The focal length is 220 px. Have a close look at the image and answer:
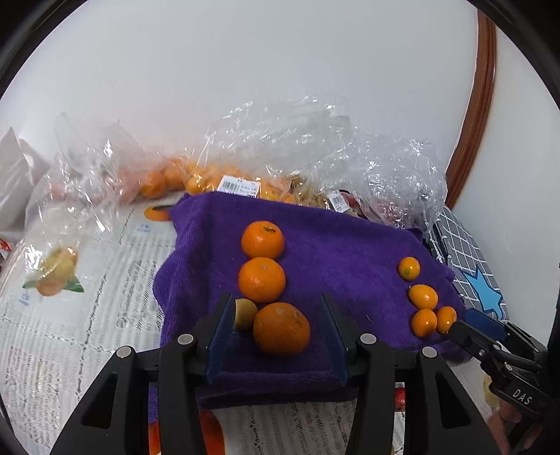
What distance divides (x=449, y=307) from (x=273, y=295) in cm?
22.0

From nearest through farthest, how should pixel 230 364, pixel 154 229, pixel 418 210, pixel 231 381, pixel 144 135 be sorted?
pixel 231 381
pixel 230 364
pixel 154 229
pixel 144 135
pixel 418 210

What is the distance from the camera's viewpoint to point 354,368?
2.58 inches

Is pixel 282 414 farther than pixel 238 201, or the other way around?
pixel 238 201

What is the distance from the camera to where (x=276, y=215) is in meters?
0.263

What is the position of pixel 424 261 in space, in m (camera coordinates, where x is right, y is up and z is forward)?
(0.229, -0.029, 0.276)

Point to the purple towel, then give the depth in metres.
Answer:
(336, 252), 0.271 metres

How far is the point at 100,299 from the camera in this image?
0.437 ft

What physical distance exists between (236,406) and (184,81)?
0.429m

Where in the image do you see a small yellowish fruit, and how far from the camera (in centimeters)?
(245, 313), 14.9 centimeters

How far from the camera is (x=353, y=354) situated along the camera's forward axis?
69mm

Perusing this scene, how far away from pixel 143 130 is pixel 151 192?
15.3 cm

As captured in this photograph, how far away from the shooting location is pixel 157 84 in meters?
0.250

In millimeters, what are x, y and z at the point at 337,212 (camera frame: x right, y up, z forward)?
(85, 42, 287)

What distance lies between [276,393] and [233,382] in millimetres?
33

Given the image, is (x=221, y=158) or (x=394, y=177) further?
(x=394, y=177)

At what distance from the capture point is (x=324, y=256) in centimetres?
25.8

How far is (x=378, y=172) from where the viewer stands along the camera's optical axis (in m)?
0.351

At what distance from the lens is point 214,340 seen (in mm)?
75

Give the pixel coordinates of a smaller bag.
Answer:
(53, 270)
